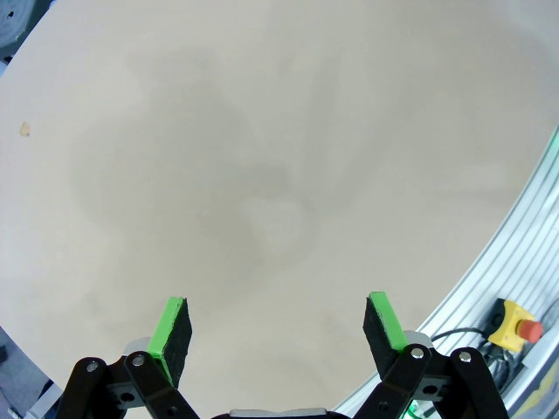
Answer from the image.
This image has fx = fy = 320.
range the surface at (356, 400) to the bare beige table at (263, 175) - 17 inches
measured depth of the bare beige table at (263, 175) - 12 inches
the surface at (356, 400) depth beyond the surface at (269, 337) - 6 inches
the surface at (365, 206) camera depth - 12 inches
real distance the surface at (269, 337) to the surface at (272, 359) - 1 inch
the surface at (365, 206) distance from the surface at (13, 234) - 16 inches
